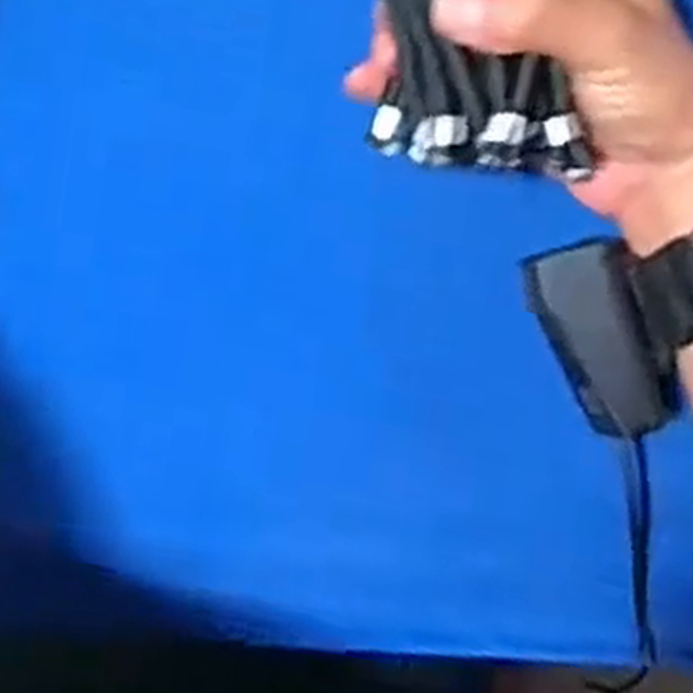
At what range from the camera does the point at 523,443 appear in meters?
0.527

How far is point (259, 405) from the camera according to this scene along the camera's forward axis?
54.3 cm

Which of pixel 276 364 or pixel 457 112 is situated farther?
pixel 276 364

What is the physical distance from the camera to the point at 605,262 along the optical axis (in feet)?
1.492

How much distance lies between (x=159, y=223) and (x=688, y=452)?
22.7cm

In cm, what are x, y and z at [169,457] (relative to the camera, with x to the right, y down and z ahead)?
(-7.1, 4.5, 54.1)

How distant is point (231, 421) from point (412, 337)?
0.082 metres

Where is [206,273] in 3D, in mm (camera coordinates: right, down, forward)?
(-57, -30, 538)

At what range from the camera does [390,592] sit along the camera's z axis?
0.539 m

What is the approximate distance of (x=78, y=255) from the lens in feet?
1.745

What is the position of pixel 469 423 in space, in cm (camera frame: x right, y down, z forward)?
(5.0, 3.1, 53.4)

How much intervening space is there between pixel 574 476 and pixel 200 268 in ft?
0.565

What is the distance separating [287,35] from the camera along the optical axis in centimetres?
53.1

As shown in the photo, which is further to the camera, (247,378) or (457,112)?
(247,378)

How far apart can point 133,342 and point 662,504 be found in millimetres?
218

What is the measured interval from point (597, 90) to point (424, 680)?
0.313m

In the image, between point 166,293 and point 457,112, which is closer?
point 457,112

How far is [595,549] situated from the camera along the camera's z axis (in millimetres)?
515

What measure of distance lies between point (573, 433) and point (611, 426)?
60mm

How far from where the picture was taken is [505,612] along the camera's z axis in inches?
20.81

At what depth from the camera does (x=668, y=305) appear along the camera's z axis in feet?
1.482
